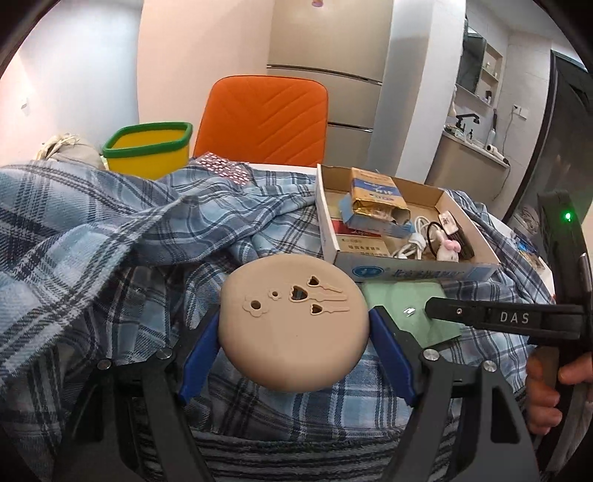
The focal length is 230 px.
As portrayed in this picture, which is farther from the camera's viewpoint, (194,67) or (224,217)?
(194,67)

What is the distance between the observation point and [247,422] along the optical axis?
4.15 inches

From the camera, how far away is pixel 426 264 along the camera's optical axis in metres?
0.20

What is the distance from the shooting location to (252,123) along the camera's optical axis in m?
0.55

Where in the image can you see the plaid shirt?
[92, 230]

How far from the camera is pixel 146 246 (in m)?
0.12

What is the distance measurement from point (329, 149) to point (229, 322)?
1.05 metres

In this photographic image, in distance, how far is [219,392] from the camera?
11.9 cm

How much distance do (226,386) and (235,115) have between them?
2.054ft

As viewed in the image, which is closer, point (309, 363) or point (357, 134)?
point (309, 363)

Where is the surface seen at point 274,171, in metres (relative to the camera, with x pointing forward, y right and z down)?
(0.395, -0.037, -0.138)

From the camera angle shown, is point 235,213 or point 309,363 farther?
point 235,213

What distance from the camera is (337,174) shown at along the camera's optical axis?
1.067ft

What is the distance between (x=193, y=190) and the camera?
0.26 meters

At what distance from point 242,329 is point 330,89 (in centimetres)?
101.9

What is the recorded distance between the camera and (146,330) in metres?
0.12

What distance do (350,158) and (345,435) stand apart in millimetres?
1113

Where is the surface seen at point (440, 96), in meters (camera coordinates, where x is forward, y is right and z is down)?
(0.848, 0.792, -0.827)
